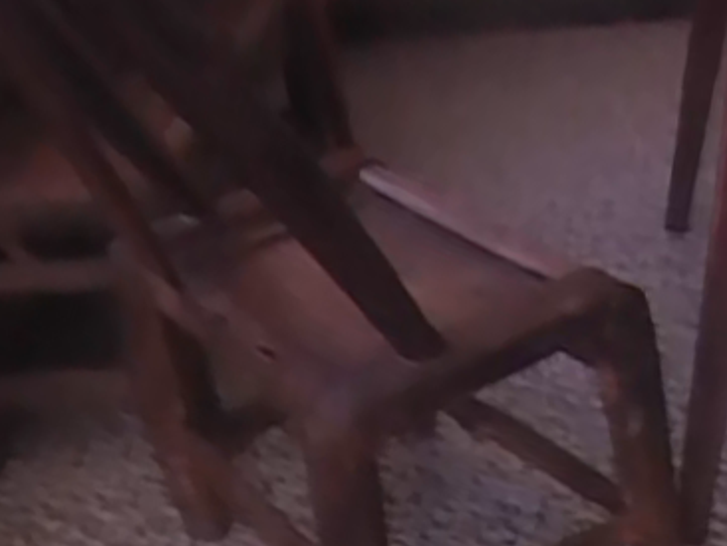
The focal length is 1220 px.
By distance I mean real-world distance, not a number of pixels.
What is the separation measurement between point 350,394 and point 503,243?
236 millimetres

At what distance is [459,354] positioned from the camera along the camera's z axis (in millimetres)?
777

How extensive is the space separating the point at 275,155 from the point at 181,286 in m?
0.263

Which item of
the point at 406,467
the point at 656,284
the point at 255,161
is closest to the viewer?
the point at 255,161

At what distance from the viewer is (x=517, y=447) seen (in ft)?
3.665

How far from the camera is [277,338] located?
860mm

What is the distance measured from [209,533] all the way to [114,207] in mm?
359

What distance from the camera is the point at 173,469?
1100 mm

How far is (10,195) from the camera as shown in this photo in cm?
115.5

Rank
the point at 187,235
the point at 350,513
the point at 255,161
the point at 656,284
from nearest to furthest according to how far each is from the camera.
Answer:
the point at 255,161 < the point at 350,513 < the point at 187,235 < the point at 656,284

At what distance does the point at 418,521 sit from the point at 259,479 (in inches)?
7.79

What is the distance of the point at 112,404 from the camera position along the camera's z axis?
129.0cm

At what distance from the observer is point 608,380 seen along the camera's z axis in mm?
903

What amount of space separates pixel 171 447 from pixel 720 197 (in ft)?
1.706

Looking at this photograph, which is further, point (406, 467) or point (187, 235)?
point (406, 467)

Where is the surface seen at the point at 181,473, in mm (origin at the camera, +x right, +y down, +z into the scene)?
(-160, 178, 1097)

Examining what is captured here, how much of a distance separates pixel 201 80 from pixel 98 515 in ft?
2.134

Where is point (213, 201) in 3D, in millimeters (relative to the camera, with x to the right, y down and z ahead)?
(-123, -59, 1027)

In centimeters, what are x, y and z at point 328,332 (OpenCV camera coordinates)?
(-2.4, 4.1, 85.3)

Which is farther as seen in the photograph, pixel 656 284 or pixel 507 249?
pixel 656 284

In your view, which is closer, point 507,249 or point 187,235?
point 507,249

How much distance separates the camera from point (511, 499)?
113.7 cm

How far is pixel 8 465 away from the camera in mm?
1317
